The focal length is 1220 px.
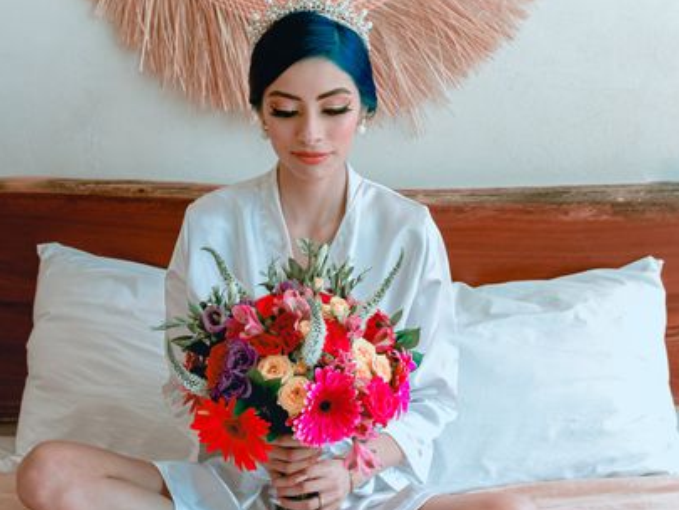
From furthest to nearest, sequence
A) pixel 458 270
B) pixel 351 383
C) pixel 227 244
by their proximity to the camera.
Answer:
pixel 458 270 > pixel 227 244 > pixel 351 383

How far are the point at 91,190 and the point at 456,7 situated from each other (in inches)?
33.8

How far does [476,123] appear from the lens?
2.60 metres

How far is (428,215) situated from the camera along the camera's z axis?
2091 mm

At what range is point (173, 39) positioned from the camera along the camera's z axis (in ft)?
8.49

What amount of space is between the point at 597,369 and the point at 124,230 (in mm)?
1008

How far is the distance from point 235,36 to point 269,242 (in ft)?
2.20

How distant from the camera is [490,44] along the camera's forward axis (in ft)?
8.39

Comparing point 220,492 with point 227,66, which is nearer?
point 220,492

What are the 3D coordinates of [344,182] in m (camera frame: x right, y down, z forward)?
(0.01, -0.13, 2.09)

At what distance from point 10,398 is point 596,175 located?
1353 millimetres

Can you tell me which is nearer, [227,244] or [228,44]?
[227,244]

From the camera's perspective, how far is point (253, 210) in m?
2.08

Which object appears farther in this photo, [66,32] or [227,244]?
[66,32]

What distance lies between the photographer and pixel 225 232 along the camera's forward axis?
6.84 ft

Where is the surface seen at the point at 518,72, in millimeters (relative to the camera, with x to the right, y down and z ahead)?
(378, -384, 2578)

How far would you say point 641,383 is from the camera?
2.33 m

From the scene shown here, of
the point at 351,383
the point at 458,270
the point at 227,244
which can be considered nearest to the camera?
the point at 351,383

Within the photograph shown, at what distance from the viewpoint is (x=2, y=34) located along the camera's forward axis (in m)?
2.65

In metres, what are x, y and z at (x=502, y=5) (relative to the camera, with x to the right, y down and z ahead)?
(0.34, -0.52, 2.54)

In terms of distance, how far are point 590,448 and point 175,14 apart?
4.04ft

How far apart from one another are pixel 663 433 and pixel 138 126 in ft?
4.14

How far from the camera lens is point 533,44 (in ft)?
8.42
